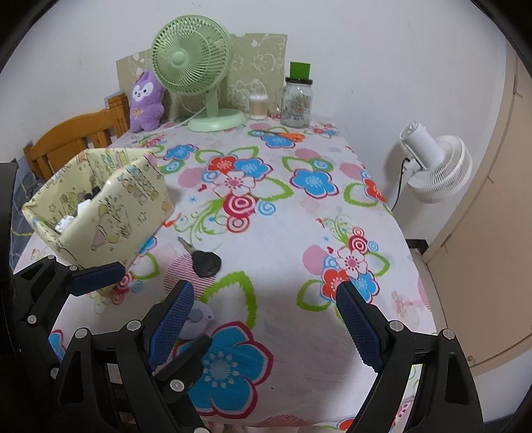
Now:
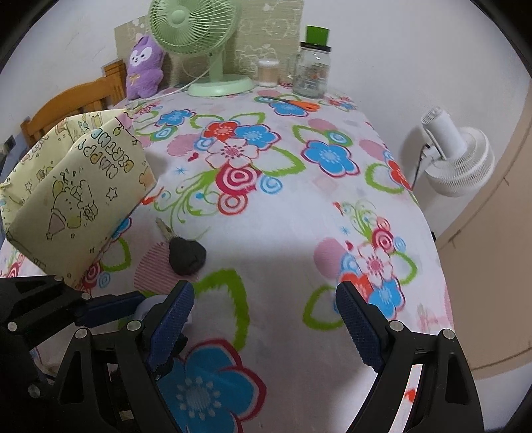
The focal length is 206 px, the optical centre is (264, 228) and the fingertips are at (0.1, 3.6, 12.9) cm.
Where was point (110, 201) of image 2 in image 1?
[141, 223]
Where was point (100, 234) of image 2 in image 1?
[132, 250]
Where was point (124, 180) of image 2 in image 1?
[151, 206]
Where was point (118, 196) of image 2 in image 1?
[146, 219]
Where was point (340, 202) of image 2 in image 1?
[322, 217]
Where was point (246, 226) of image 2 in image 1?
[250, 240]
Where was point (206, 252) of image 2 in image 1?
[221, 260]
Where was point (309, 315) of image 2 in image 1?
[301, 301]
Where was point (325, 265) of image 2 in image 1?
[311, 265]
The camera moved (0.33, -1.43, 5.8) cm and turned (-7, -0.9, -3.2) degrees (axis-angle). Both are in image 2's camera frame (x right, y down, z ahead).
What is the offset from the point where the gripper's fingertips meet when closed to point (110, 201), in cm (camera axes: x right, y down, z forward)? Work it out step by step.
Same point in image 1: (141, 223)
Lens distortion: too large to triangulate
Estimated depth ~ 14.8 cm
Right of the camera ~ -14.0 cm
Down from the camera ~ -2.5 cm
Offset = (right, down, depth) - fingertips = (-14.0, -2.5, 14.8) - (0.1, 3.6, 12.9) = (-14.1, -6.1, 1.9) cm
Between the fingers? no
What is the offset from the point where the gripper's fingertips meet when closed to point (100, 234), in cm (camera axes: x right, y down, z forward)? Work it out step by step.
Same point in image 1: (132, 250)
Lens distortion: too large to triangulate
Estimated depth ~ 14.7 cm
Right of the camera ~ -15.3 cm
Down from the camera ~ 0.6 cm
Offset = (right, down, depth) - fingertips = (-15.3, 0.6, 14.7) - (0.1, 3.6, 12.9) = (-15.4, -3.0, 1.8) cm
Between the fingers? no
